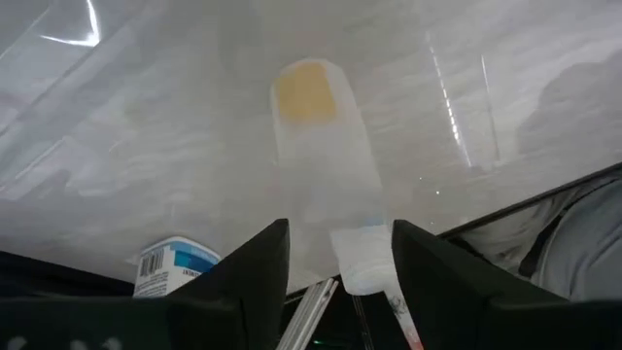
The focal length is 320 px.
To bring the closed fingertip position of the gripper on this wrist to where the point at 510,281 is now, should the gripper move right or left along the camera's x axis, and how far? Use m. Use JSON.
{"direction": "right", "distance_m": 0.030}

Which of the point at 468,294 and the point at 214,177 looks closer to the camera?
the point at 468,294

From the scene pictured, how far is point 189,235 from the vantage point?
0.755 feet

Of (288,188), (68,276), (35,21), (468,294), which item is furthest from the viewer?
(68,276)

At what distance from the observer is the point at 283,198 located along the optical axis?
0.215 meters

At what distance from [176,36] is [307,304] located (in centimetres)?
28.1

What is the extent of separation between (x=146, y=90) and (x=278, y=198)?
0.107 m

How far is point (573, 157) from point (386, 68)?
19.3cm

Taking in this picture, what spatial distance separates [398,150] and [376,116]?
0.036 m

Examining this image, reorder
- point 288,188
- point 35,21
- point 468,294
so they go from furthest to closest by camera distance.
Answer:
point 288,188 → point 35,21 → point 468,294

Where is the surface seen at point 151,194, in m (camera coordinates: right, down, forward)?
(-0.098, 0.010, 0.189)

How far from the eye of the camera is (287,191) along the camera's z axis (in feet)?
0.684

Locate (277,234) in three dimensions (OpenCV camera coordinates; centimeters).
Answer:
(-1.0, 1.6, 9.1)

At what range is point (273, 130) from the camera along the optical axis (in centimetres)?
16.4

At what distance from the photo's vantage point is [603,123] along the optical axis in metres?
0.209

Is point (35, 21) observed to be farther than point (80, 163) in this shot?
No

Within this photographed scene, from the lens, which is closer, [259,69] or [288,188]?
[259,69]

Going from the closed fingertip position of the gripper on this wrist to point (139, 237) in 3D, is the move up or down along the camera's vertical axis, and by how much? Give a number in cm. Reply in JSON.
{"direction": "down", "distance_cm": 2.4}

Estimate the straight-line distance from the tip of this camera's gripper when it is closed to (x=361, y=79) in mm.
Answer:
76

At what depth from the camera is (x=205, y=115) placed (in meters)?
0.149

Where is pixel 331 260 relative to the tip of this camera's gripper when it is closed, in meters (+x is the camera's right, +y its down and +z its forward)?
(0.008, 0.062, 0.203)

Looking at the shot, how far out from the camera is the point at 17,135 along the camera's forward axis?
140 millimetres

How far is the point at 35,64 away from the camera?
0.117 m

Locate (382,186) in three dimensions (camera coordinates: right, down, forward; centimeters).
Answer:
(4.9, 0.6, 22.4)

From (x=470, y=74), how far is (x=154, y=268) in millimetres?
219

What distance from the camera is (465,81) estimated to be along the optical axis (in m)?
0.159

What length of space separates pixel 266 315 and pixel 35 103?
133mm
